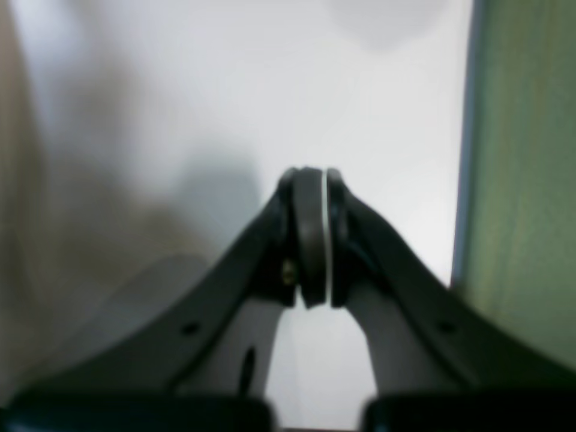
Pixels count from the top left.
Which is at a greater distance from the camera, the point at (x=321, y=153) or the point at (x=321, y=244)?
The point at (x=321, y=153)
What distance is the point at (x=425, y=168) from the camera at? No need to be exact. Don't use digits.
Eighteen centimetres
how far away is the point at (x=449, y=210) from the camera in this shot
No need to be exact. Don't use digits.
Eighteen centimetres
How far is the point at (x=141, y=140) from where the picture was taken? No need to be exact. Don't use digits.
Nineteen centimetres
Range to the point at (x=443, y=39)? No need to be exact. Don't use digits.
Seventeen centimetres
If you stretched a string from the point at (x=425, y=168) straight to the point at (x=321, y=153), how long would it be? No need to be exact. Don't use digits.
Six centimetres
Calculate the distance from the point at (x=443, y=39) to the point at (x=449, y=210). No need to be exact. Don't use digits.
Ten centimetres
